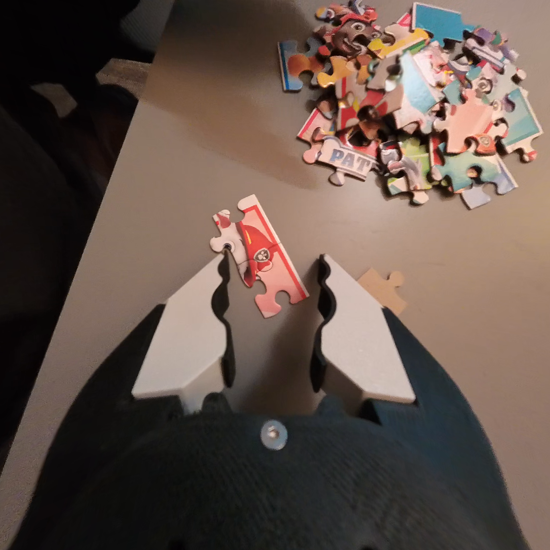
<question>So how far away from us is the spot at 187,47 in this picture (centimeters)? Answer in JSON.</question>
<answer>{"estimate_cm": 17.8}</answer>
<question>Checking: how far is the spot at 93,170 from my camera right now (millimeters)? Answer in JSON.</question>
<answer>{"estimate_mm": 231}</answer>
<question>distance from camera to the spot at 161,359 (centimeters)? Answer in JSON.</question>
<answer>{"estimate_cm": 7.0}</answer>
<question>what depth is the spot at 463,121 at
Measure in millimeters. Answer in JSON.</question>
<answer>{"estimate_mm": 154}</answer>
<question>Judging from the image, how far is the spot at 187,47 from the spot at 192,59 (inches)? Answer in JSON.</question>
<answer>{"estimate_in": 0.5}</answer>
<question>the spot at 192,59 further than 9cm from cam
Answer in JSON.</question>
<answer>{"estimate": true}</answer>
